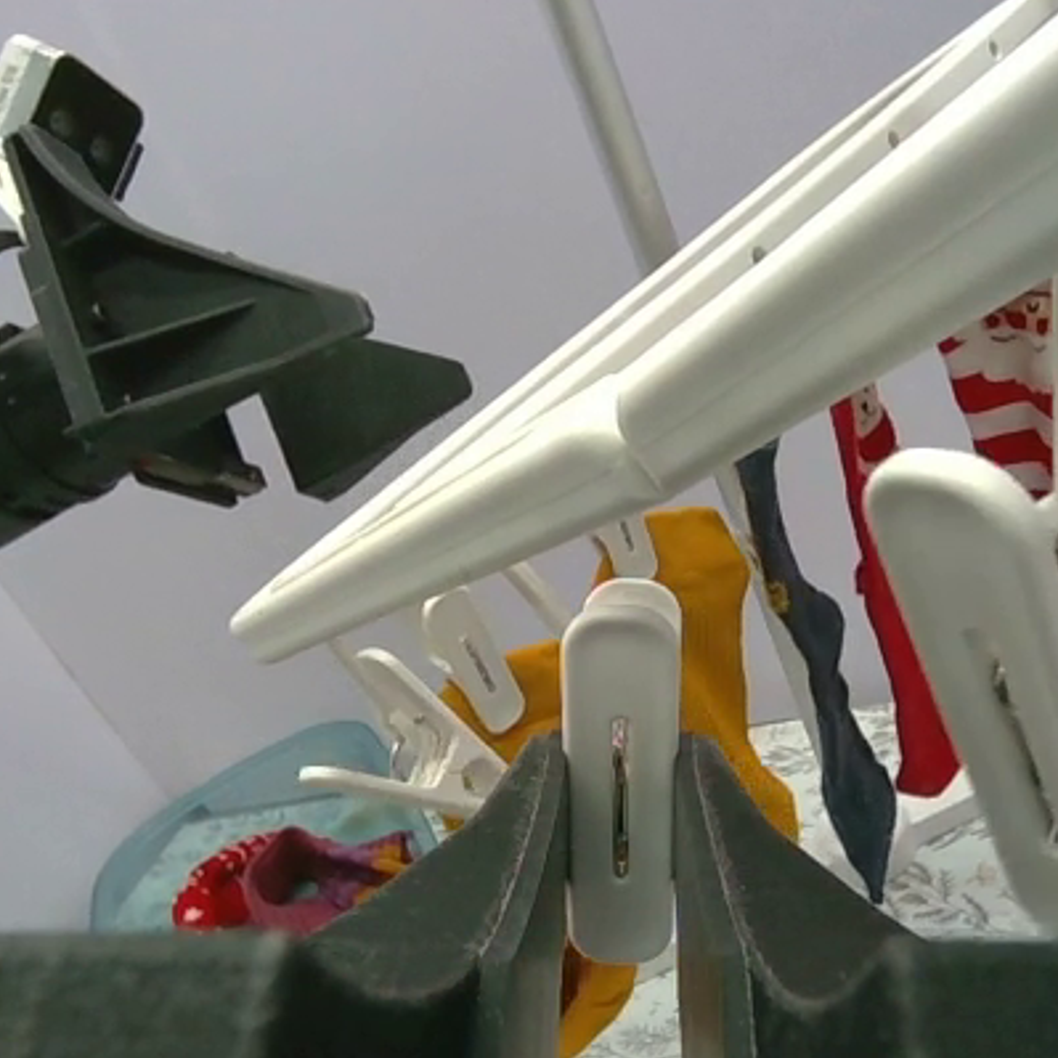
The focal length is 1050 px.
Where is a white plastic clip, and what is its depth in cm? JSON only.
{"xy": [619, 669], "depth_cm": 12.8}
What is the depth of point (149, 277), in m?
0.307
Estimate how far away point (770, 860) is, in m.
0.097
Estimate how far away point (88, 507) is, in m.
0.877
